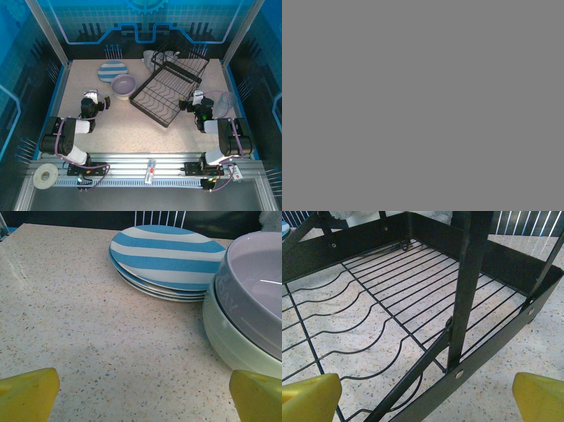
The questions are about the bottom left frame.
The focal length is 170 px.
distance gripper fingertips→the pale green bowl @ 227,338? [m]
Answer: Approximately 0.092m
